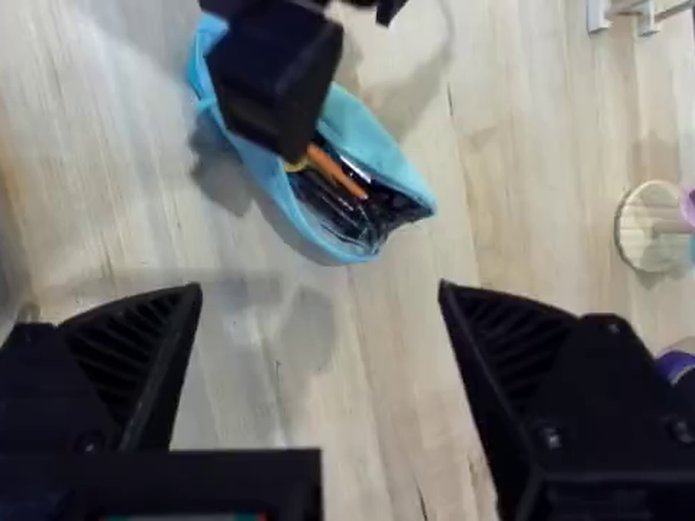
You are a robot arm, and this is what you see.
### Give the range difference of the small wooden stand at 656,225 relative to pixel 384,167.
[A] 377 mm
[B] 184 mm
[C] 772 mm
[B]

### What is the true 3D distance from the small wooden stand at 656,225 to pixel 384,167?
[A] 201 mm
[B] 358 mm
[B]

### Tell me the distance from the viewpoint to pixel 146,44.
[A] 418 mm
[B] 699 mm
[A]

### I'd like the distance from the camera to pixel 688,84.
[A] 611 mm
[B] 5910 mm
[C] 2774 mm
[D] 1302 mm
[A]

